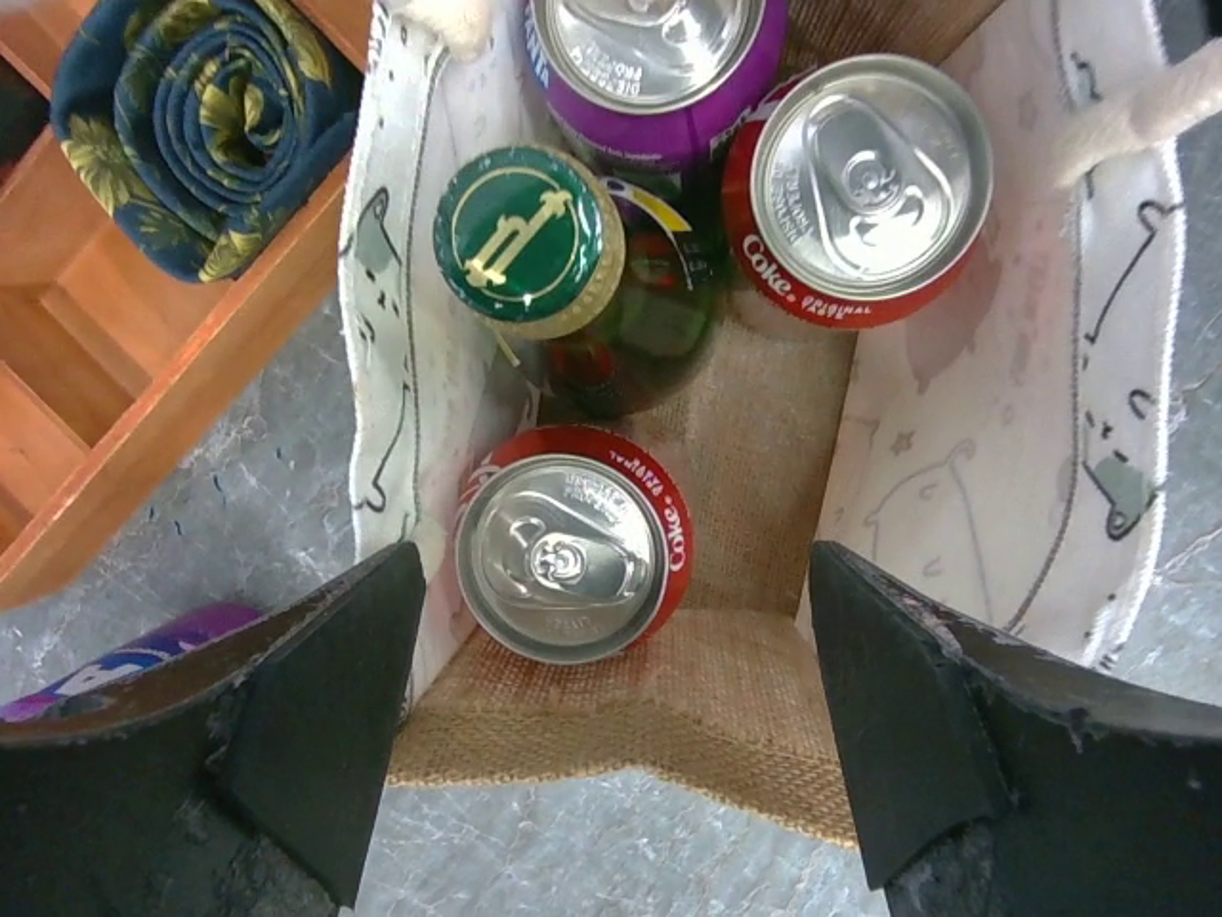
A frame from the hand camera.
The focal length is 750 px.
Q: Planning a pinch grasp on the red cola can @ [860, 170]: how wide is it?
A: My estimate is 6 cm.
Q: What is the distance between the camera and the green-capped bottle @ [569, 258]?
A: About 11 cm.
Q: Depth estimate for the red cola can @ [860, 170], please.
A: It's 17 cm away.
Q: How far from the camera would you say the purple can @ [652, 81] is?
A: About 17 cm.
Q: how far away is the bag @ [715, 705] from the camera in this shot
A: The camera is 19 cm from the bag @ [715, 705].
